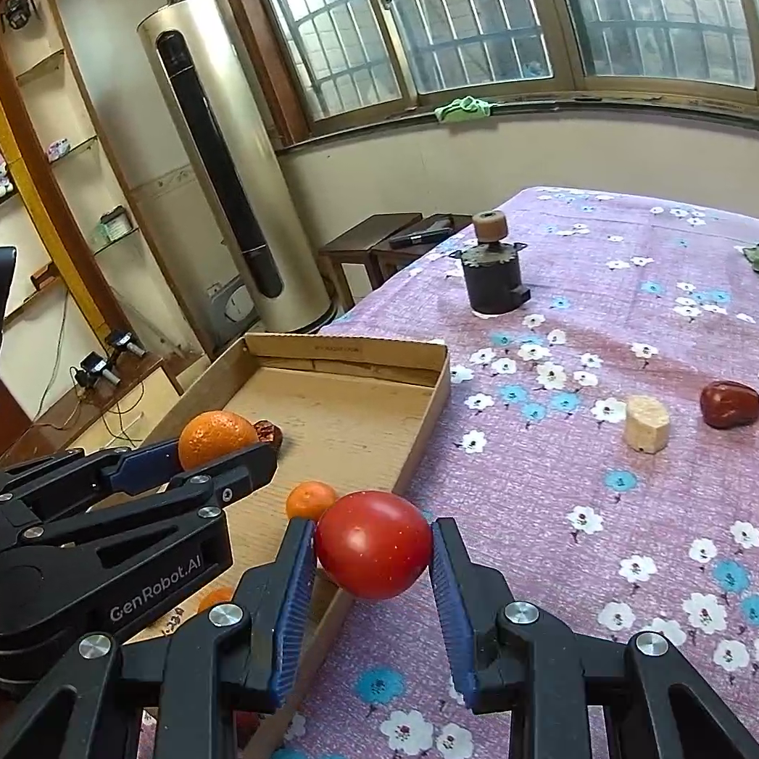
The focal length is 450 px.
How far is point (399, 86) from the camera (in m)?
1.383
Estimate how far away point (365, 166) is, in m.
1.642
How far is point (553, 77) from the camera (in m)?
1.030
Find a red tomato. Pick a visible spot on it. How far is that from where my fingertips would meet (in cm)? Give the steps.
Where the fingertips would meet: pixel (373, 538), depth ≈ 12.9 cm
Red tomato: pixel (375, 542), depth ≈ 10.6 cm
Ahead = object depth - fingertip depth = 10.6 - 12.9 = -2.3 cm
Right of the fingertips ≈ 0.0 cm
Down from the fingertips ≈ -0.5 cm
Straight-line distance = √(ahead² + right² + down²) = √((-2.3)² + 0.0² + (-0.5)²) = 2.4 cm
